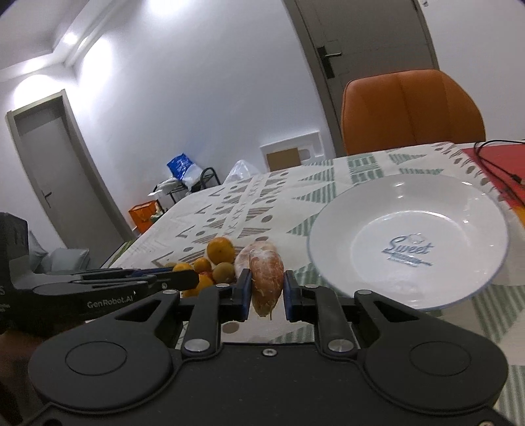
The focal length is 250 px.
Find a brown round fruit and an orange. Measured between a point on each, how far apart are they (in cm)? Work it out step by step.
Brown round fruit: pixel (225, 271), depth ≈ 27.9 cm
Orange: pixel (219, 249), depth ≈ 30.3 cm
Offset across the image ≈ 2.6 cm
Depth offset = 30.3 - 27.9 = 2.4 cm
Distance = sqrt(offset across the image^2 + depth offset^2) = sqrt(2.6^2 + 2.4^2) = 3.5 cm
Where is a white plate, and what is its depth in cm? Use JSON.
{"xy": [423, 242], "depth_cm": 22.0}
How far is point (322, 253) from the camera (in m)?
0.230
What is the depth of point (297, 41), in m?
1.325
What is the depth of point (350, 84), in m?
0.650
